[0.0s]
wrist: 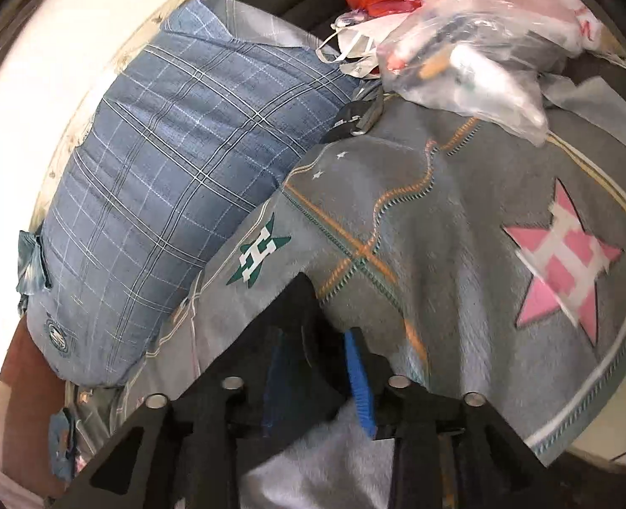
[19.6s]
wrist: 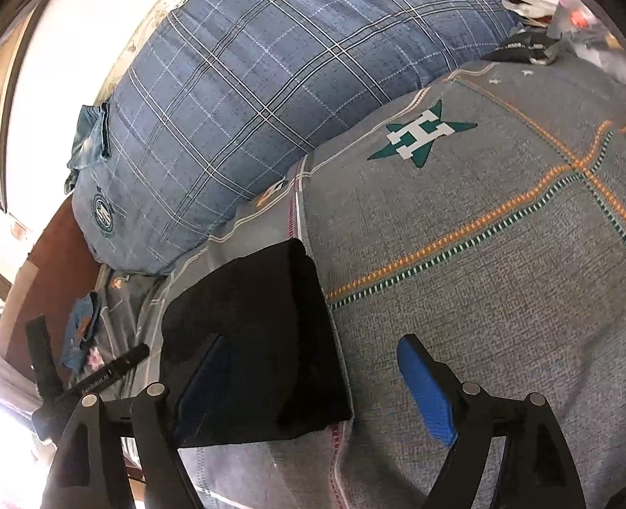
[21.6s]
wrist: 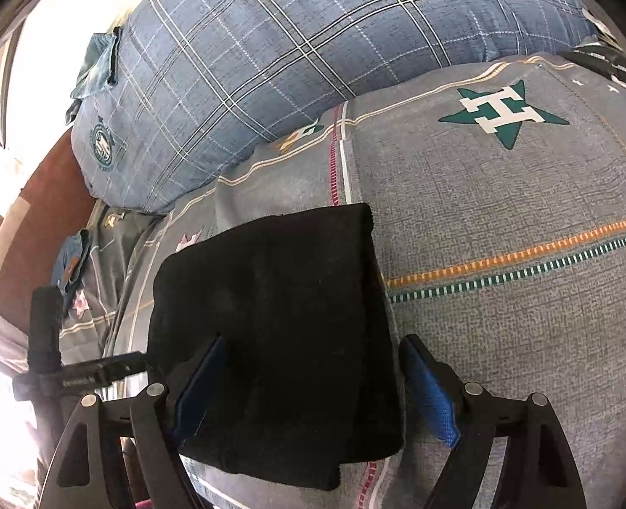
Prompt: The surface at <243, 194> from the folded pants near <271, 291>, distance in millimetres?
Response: 214 mm

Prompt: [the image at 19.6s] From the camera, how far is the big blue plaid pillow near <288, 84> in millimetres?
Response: 344 mm

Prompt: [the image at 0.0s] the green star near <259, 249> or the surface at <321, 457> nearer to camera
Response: the surface at <321, 457>

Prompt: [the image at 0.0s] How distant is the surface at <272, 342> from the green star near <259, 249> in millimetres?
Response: 219 mm

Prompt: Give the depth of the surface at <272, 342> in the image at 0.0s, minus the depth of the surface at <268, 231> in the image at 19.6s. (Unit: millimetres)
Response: -202 mm

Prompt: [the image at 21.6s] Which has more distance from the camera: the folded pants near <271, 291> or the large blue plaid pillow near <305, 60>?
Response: the large blue plaid pillow

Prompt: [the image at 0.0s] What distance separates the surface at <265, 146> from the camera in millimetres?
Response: 427 mm

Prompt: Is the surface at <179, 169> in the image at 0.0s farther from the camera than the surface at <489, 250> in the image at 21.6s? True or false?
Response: true

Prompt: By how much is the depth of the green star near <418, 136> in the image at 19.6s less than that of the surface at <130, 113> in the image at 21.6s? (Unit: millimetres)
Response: 189 mm

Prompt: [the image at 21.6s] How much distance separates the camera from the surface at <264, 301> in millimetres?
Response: 121 mm

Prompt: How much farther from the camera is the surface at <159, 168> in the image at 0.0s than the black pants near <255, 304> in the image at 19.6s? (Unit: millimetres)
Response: 248 mm

